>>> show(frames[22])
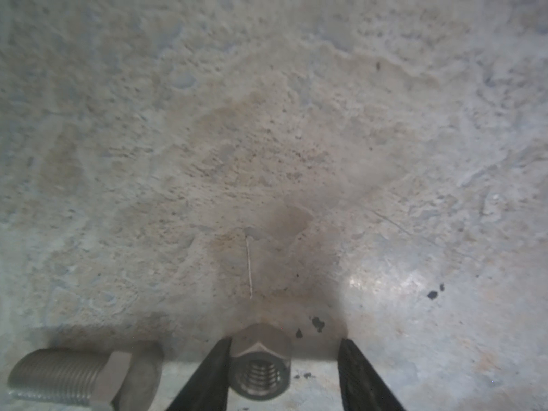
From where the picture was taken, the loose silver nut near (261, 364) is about 3 inches away.
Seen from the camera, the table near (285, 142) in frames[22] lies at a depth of 3 inches.
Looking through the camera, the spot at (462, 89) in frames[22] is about 3 inches away.
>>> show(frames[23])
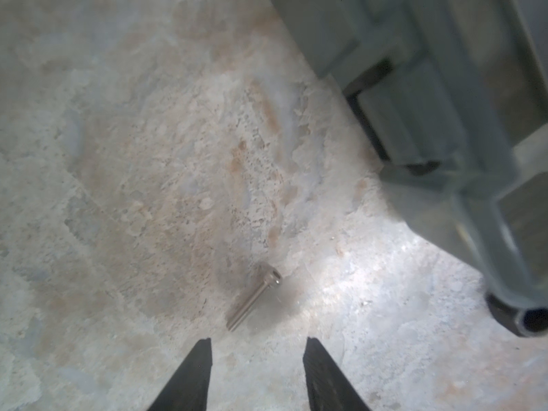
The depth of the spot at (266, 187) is 4 inches.
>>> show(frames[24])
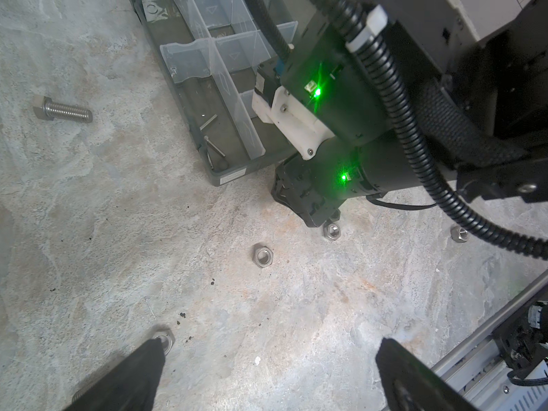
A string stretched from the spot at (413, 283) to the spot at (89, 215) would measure 17 inches.
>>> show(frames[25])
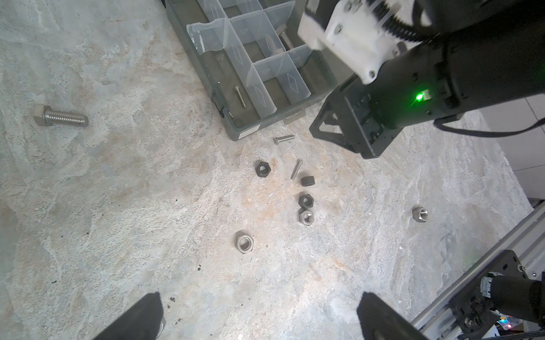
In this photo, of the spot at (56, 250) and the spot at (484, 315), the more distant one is the spot at (484, 315).
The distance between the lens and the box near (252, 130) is 13 inches.
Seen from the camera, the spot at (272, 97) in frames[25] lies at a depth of 14 inches.
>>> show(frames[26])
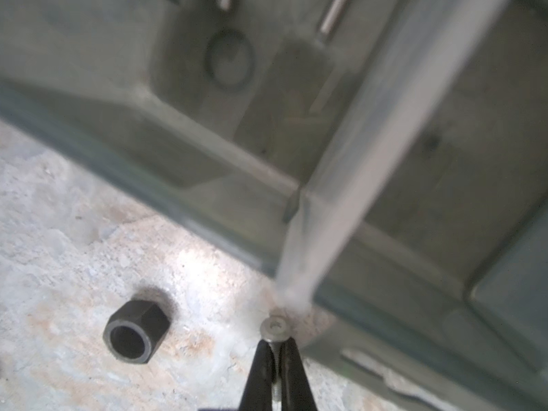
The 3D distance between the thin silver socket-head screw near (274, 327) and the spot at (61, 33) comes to 5 inches.
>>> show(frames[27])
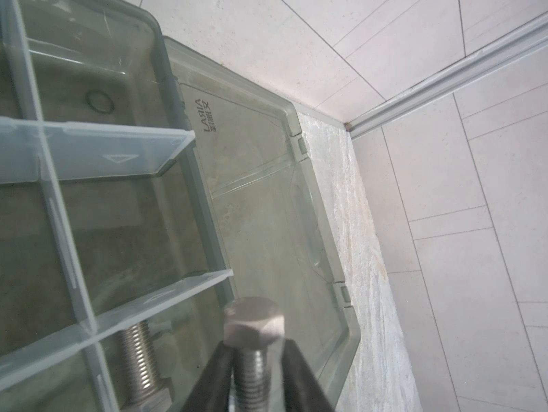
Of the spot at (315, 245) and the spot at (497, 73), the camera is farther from the spot at (497, 73).
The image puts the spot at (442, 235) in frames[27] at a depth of 19 inches.
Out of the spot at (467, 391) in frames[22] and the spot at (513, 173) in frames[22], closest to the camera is the spot at (513, 173) in frames[22].
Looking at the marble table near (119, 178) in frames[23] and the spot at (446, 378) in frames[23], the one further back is the spot at (446, 378) in frames[23].
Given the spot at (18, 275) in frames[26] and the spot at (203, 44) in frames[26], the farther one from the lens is the spot at (18, 275) in frames[26].
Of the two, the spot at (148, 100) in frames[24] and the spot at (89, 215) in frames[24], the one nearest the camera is the spot at (89, 215) in frames[24].
